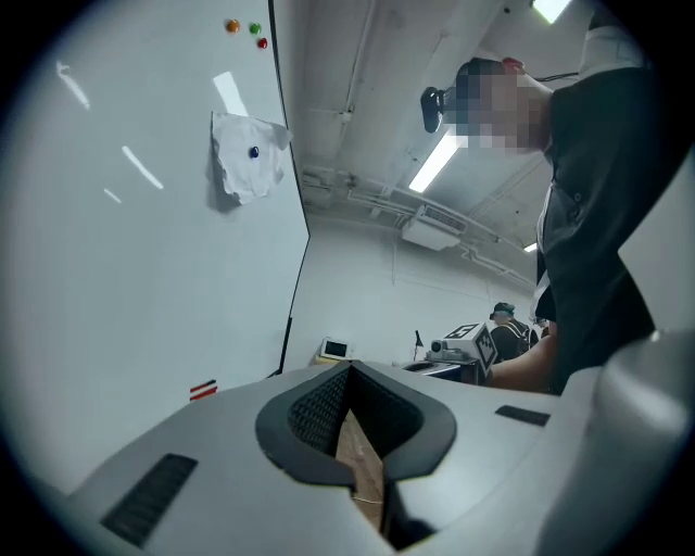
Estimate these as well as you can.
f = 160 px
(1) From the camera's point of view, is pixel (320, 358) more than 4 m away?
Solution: No
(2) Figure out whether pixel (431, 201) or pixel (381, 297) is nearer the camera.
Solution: Pixel (431, 201)
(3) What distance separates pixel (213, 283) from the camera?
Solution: 0.30 m
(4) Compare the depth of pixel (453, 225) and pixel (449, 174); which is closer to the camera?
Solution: Pixel (449, 174)
